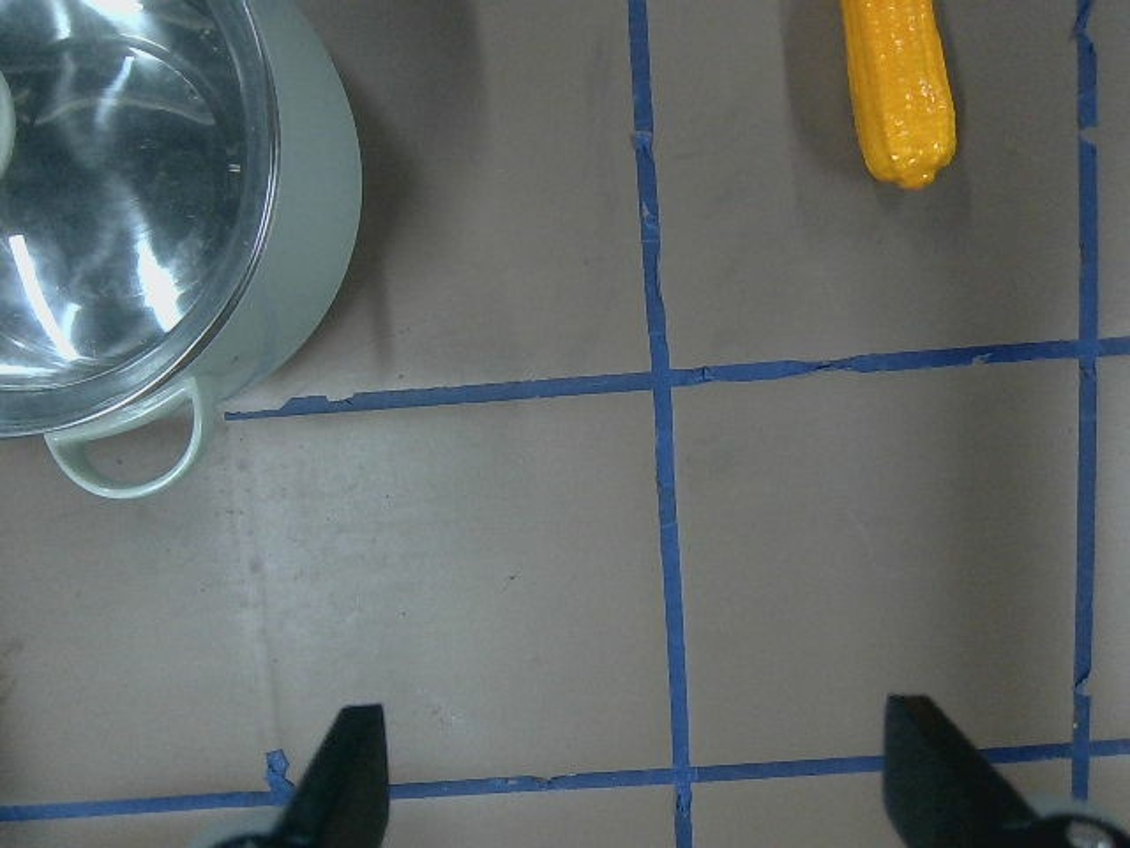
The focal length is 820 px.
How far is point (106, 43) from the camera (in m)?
0.38
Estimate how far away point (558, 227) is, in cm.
44.6
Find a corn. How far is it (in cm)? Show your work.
Position in the image: (896, 89)
Edge pixels: (852, 98), (949, 84)
Size in pixels = √((949 - 852)² + (98 - 84)²) = 98 px
True size ≈ 4.6 cm
Distance from the camera = focal length × true size / size in pixels = 820 × 4.6 / 98 = 38.5 cm
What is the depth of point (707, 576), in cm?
47.0
